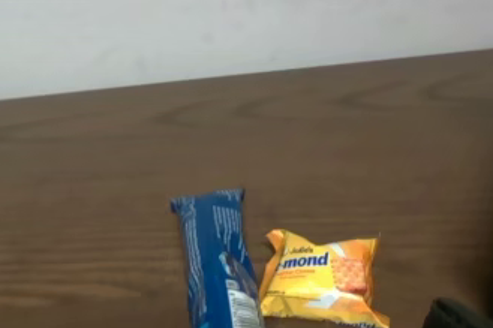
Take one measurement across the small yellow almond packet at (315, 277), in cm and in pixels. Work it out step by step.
True size ≈ 6.1 cm
Opposite edges: (266, 273), (371, 283)
Apparent size = sqrt((371 - 266)^2 + (283 - 273)^2) = 105 px
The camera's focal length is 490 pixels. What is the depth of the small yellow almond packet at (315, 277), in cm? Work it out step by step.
Depth = focal length * true size / apparent size = 490 * 6.1 / 105 = 28.5 cm
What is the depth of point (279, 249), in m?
0.313
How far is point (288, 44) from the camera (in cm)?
59.7
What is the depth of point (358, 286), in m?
0.273
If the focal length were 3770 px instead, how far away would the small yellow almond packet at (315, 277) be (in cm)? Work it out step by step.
Depth = focal length * true size / apparent size = 3770 * 6.1 / 105 = 219.0 cm
